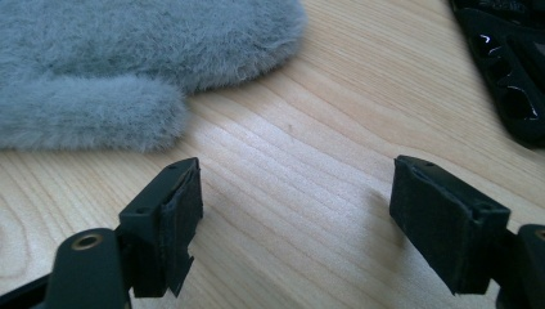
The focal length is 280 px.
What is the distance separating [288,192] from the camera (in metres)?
0.109

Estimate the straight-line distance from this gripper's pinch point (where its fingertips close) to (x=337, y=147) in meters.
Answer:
0.022

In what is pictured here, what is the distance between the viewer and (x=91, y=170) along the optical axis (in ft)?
0.374

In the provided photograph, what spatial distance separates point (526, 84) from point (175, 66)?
0.151m

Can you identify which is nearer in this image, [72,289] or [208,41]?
[72,289]

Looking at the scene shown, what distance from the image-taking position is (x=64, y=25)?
10.9 cm

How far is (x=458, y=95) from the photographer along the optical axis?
0.437ft

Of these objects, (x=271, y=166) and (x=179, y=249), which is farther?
(x=271, y=166)

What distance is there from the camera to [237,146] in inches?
4.71

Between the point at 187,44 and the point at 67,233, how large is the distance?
85 mm

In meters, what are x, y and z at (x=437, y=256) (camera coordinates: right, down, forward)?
(0.041, 0.026, 0.069)

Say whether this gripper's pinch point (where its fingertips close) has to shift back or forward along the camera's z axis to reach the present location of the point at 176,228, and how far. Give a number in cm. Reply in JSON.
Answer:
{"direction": "back", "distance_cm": 4.5}

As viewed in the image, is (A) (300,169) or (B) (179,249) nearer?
(B) (179,249)

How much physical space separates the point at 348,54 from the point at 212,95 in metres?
0.075

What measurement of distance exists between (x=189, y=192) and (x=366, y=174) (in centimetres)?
7.1

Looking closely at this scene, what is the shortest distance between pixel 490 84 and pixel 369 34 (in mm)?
64

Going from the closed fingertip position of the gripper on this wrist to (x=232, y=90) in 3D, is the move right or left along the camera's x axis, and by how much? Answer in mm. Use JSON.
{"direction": "left", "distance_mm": 28}

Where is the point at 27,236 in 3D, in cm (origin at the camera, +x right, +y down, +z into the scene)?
(-8.9, 3.0, 10.1)

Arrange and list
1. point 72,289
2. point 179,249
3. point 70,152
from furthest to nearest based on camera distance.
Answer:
point 70,152
point 179,249
point 72,289

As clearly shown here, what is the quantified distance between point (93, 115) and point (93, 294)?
8.0cm

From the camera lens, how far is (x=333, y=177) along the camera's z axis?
0.368 feet

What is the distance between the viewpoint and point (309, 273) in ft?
0.310

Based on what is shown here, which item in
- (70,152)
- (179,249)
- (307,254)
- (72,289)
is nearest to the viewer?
(72,289)

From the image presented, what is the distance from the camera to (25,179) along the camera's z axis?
0.112m

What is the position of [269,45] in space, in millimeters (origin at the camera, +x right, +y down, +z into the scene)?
(-1, -49, 125)

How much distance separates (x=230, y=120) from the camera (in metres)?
0.126

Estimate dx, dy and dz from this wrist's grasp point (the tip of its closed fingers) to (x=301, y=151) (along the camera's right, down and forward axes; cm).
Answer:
(0.4, -0.8, 0.6)
